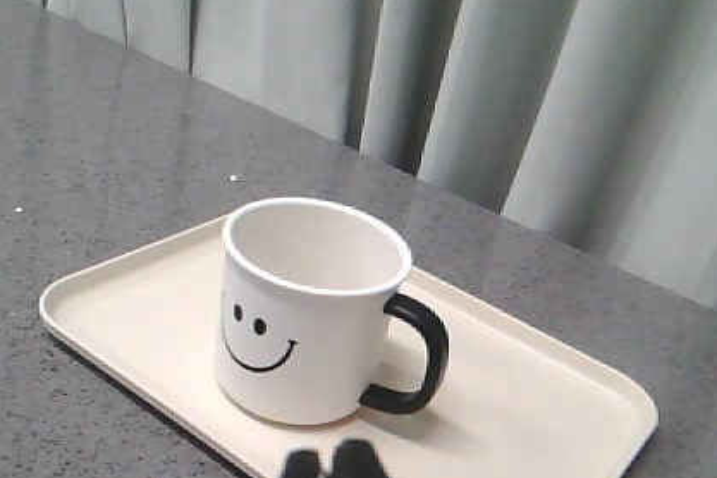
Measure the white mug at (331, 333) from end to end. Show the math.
Actual size ~ 11.5 cm
Endpoints: (331, 203), (331, 420)
Size in the image = 420 - 203 = 217 px
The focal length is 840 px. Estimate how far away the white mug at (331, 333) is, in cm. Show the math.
Distance from the camera = focal length * actual size / size in the image = 840 * 11.5 / 217 = 44.5 cm
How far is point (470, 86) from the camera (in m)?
0.693
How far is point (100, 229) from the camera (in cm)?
56.6
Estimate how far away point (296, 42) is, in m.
0.752
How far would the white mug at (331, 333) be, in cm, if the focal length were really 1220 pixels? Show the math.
Distance from the camera = focal length * actual size / size in the image = 1220 * 11.5 / 217 = 64.7 cm
